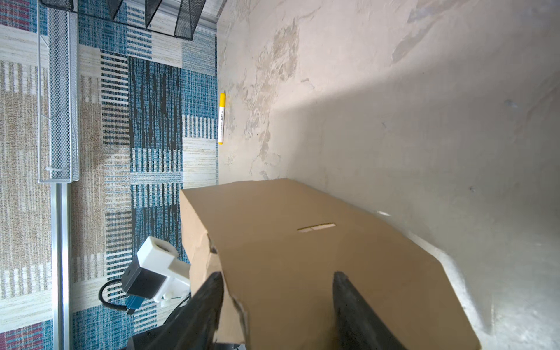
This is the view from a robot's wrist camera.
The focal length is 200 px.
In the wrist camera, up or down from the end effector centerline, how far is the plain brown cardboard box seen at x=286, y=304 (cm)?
down by 0.4
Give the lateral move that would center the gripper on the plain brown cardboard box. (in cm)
right by 0.4
